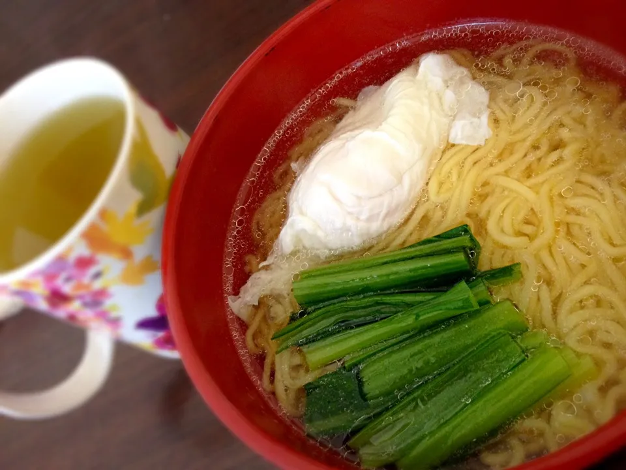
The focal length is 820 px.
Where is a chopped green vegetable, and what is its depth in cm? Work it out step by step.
Position in the image: (386, 278)
Edge pixels: (293, 292), (471, 264)
Size in pixels = √((471 − 293)² + (292 − 264)²) = 180 px
Real size ≈ 5.0 cm
Distance from the camera = focal length × real size / size in pixels = 820 × 5.0 / 180 = 22.8 cm
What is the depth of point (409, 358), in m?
0.217
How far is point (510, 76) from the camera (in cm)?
26.2
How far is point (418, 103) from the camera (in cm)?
24.2
